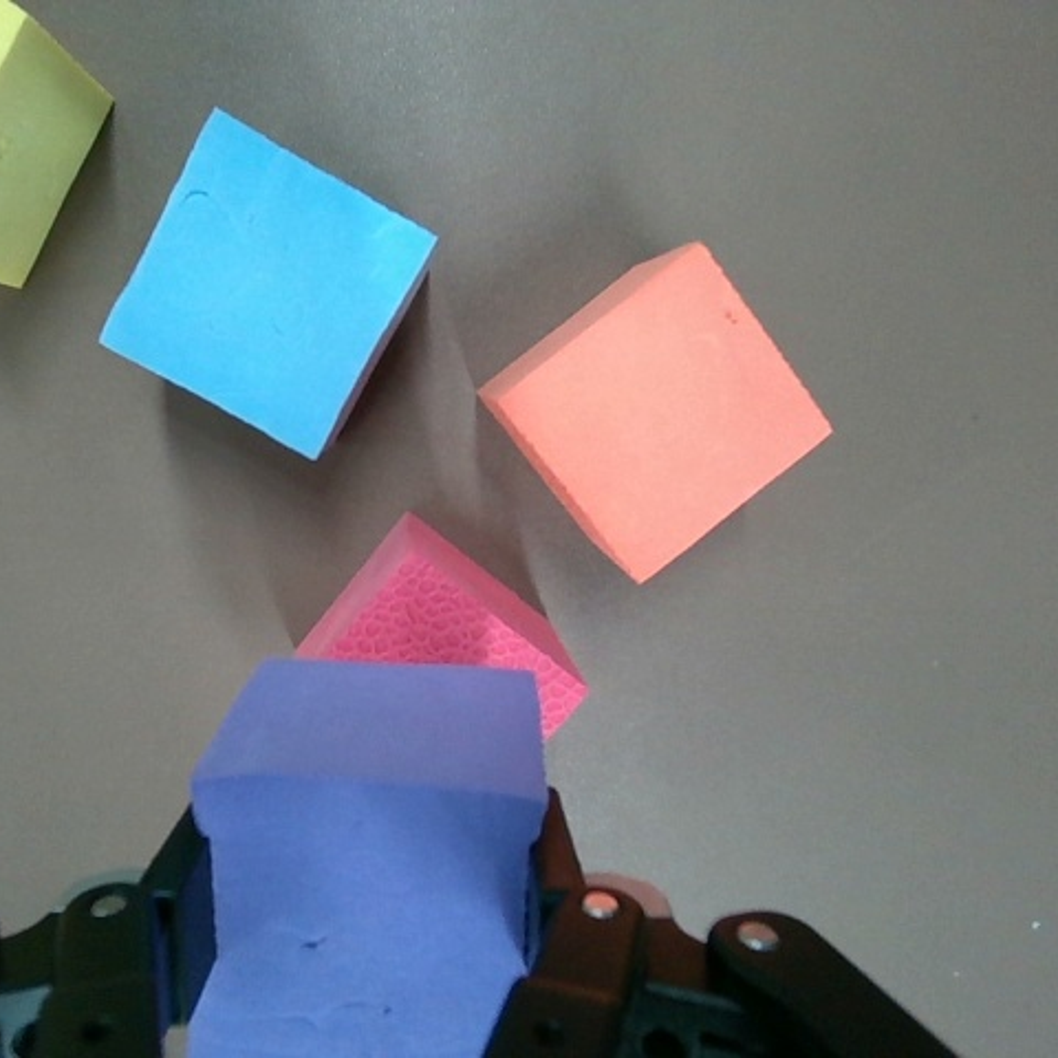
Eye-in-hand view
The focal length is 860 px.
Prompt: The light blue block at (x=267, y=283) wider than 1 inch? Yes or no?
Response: Yes

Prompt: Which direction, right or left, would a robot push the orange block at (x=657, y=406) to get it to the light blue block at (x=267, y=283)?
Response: left

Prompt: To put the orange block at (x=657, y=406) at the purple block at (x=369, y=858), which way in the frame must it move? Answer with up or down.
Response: down

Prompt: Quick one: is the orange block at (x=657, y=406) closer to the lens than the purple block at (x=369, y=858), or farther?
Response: farther

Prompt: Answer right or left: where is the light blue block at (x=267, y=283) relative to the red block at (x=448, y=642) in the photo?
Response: left

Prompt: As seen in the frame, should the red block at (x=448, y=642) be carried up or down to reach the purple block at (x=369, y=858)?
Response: down

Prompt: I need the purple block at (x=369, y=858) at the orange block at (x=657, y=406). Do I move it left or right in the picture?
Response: right

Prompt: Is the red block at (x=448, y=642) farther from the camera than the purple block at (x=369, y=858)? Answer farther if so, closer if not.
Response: farther

